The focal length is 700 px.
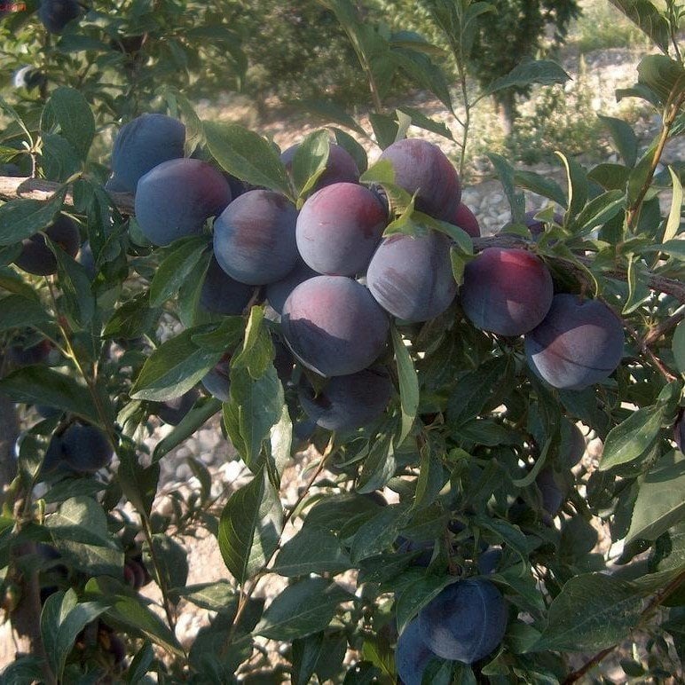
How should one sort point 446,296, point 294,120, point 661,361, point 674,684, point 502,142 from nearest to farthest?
point 446,296 → point 661,361 → point 674,684 → point 502,142 → point 294,120

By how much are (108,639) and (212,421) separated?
185 cm

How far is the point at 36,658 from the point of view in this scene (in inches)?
30.1

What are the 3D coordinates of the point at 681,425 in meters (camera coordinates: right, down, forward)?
(0.26, 0.06, 0.54)

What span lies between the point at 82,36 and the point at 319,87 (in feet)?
20.7

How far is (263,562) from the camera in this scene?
2.32 ft

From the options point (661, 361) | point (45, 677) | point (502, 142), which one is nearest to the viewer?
point (661, 361)

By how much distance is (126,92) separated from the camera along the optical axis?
141 cm

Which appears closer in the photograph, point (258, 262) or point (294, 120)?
point (258, 262)

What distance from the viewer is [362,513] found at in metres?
0.72

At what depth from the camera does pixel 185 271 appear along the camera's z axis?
50cm

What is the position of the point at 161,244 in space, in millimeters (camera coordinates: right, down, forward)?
(-136, -74, 528)

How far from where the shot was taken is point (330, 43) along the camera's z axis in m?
7.20

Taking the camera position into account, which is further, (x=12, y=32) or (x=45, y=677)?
(x=12, y=32)

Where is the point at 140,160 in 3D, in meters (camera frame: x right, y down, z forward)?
(-0.17, -0.15, 0.58)

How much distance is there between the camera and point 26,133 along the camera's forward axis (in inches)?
25.9

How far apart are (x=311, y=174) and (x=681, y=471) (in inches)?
14.3

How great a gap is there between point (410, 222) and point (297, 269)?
0.42 feet

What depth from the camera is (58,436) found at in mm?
1194

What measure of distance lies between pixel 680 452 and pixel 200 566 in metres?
1.97

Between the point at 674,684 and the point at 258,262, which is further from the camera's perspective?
the point at 674,684

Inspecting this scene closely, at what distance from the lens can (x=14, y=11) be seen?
118 centimetres

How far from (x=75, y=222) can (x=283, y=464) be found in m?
0.32
